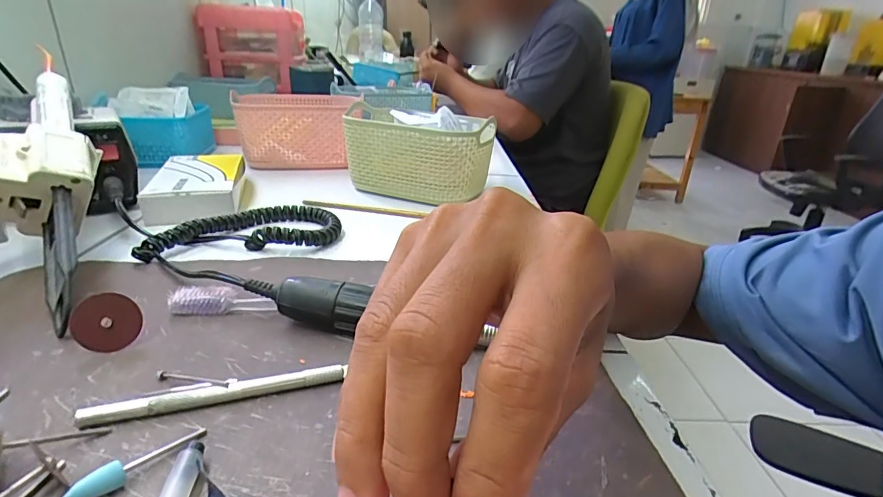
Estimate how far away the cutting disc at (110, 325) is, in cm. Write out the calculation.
Endpoints: (68, 322), (143, 322)
Real span ≈ 4.1 cm
Span in the image = 143 - 68 = 75 px
Focal length ≈ 460 px
Distance from the camera = focal length × real span / span in the image = 460 × 4.1 / 75 = 25.1 cm
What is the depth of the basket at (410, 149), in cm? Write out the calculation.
Endpoints: (345, 144), (490, 164)
Real span ≈ 17.1 cm
Span in the image = √((490 - 345)² + (164 - 144)²) = 146 px
Distance from the camera = focal length × real span / span in the image = 460 × 17.1 / 146 = 53.9 cm
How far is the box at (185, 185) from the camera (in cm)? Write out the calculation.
Endpoints: (138, 194), (242, 188)
Real span ≈ 10.9 cm
Span in the image = √((242 - 138)² + (194 - 188)²) = 104 px
Distance from the camera = focal length × real span / span in the image = 460 × 10.9 / 104 = 48.2 cm
